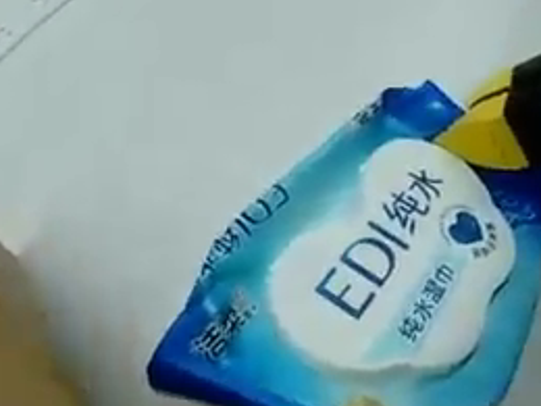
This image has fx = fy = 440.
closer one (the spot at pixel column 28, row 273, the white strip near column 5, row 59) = spot at pixel column 28, row 273
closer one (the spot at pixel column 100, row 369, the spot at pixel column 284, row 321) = spot at pixel column 284, row 321
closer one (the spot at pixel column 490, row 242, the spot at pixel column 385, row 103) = spot at pixel column 490, row 242
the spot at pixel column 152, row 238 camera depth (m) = 0.207
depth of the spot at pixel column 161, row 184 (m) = 0.220
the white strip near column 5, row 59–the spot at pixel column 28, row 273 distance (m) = 0.188
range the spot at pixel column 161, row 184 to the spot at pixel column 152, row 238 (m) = 0.029
